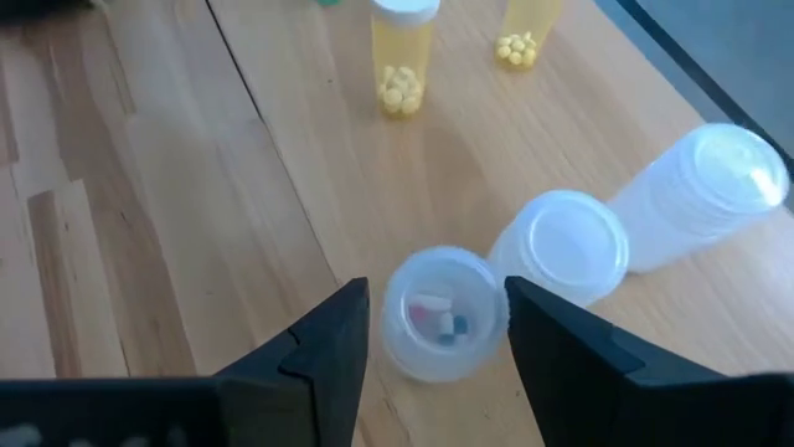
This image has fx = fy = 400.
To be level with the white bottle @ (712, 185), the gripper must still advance 1.9 cm.
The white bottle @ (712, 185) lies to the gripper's right.
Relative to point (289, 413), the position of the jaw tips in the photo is higher.
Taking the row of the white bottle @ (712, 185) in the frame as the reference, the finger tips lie below it.
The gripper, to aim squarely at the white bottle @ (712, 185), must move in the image up.
